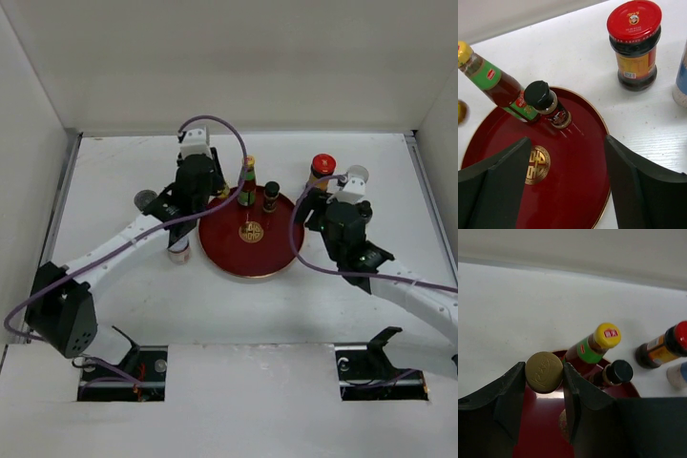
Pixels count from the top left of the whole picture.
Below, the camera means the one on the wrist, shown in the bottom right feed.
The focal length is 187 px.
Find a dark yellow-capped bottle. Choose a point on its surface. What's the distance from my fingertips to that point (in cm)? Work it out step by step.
Where the fingertips would meet: pixel (544, 366), depth ≈ 14.9 cm
Dark yellow-capped bottle: pixel (544, 371), depth ≈ 12.9 cm
Forward = object depth - fingertip depth = 12.9 - 14.9 = -2.0 cm
Right of the fingertips ≈ 0.1 cm
Down from the fingertips ≈ 0.1 cm
Distance = √(forward² + right² + down²) = √((-2.0)² + 0.1² + 0.1²) = 2.0 cm
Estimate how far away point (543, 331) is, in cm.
43.3
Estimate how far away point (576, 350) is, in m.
0.287
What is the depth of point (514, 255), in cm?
49.2
